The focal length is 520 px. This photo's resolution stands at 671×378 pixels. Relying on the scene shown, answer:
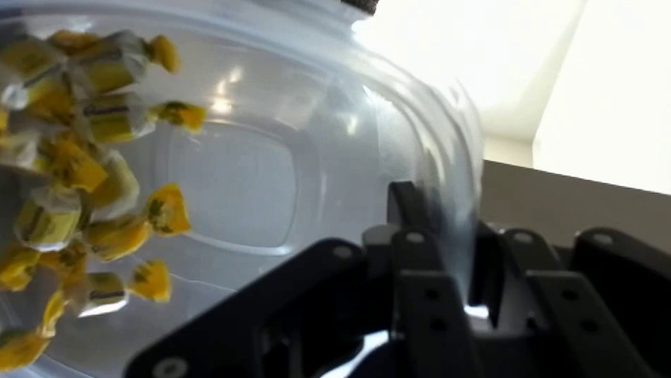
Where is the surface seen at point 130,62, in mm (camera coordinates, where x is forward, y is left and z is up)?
(172, 69, 42)

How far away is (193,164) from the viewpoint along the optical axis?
216mm

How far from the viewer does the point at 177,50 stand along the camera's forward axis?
7.04 inches

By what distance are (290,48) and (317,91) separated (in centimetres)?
5.4

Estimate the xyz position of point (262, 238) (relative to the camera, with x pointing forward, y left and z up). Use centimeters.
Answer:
(23.3, 3.3, -2.2)

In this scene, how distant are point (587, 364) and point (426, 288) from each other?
1.22 inches

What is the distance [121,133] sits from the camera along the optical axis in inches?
7.30

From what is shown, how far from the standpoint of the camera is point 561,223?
118.9 cm

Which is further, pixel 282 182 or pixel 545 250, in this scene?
pixel 282 182

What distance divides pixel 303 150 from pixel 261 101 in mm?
27

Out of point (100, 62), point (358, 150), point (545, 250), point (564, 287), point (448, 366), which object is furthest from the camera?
point (358, 150)

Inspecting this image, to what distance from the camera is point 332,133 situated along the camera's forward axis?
0.668 feet

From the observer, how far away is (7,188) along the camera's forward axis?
19.8cm

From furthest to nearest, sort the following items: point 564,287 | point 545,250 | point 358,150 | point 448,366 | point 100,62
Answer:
point 358,150, point 100,62, point 545,250, point 564,287, point 448,366

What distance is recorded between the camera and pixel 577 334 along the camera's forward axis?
8.8 centimetres

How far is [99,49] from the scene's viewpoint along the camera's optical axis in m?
0.169

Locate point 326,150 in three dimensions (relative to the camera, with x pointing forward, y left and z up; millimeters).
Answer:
(209, 4, 15)

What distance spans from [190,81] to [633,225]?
4.051 feet

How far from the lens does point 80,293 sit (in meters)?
0.210

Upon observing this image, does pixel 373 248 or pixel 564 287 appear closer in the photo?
pixel 564 287

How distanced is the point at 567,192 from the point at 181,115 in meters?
1.220

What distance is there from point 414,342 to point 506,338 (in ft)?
0.073

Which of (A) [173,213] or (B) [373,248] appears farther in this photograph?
(A) [173,213]
